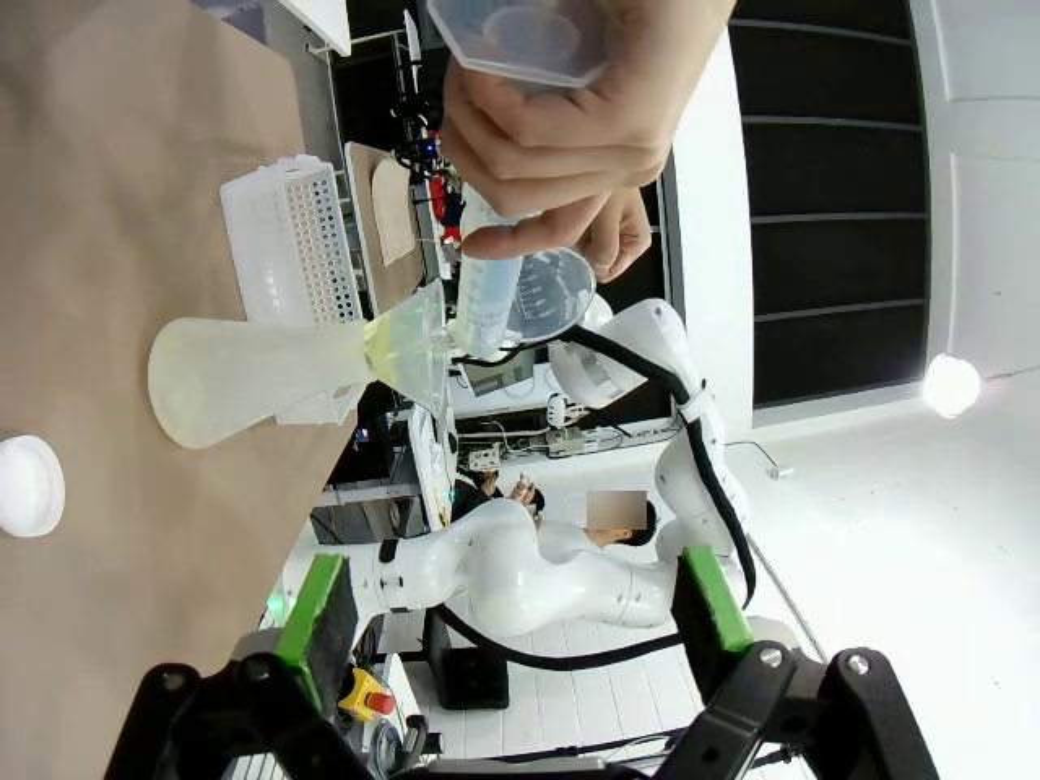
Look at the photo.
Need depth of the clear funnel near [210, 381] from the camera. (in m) The depth of the clear funnel near [210, 381] is 0.380 metres.
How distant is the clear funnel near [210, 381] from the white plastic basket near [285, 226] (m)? Measured point to point, the white plastic basket near [285, 226] and the clear funnel near [210, 381] are 0.216 metres apart.
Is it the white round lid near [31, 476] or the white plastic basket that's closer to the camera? Looking at the white round lid near [31, 476] and the white plastic basket, the camera sits closer to the white round lid.
